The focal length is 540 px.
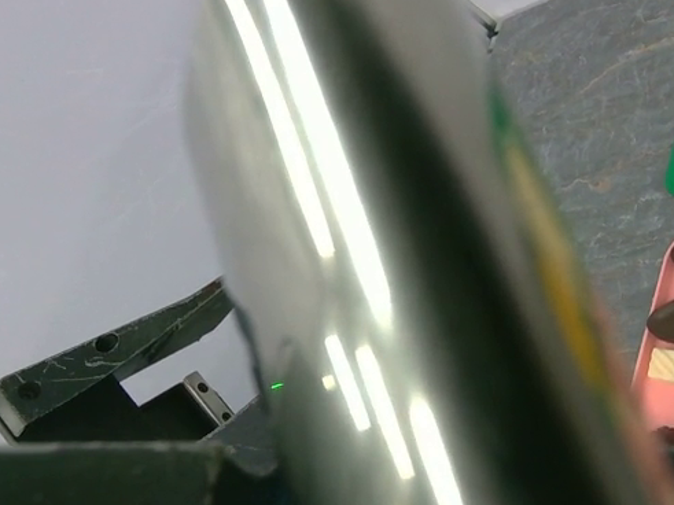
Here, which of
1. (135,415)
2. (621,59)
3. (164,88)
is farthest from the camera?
(164,88)

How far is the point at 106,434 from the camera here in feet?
0.724

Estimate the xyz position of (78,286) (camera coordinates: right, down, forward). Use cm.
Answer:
(-30.0, 3.9, 62.5)

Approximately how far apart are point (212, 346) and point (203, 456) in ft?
2.276

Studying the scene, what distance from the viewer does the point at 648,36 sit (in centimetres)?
53.8

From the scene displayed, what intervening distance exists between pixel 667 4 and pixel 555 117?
146 millimetres

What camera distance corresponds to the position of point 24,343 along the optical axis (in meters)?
0.604

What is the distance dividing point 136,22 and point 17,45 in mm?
128

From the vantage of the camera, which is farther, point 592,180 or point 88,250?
point 88,250

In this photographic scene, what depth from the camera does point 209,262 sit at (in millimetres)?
692

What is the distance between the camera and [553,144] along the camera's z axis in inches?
23.43

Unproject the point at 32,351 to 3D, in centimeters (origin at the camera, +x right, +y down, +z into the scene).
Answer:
(-34.6, 11.3, 60.7)

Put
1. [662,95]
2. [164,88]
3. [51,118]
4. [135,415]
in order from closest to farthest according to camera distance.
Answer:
[135,415] → [662,95] → [51,118] → [164,88]

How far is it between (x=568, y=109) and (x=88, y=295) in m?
0.591

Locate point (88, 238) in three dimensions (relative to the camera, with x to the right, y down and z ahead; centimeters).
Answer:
(-28.8, -1.6, 62.6)

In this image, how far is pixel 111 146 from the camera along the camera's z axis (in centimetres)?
63.0

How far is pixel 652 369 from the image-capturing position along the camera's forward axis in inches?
15.56

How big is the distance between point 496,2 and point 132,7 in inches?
19.58

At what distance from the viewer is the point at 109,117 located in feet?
2.055

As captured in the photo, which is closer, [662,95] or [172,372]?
[662,95]

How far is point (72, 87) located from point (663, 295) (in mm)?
627

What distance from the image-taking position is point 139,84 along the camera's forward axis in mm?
638
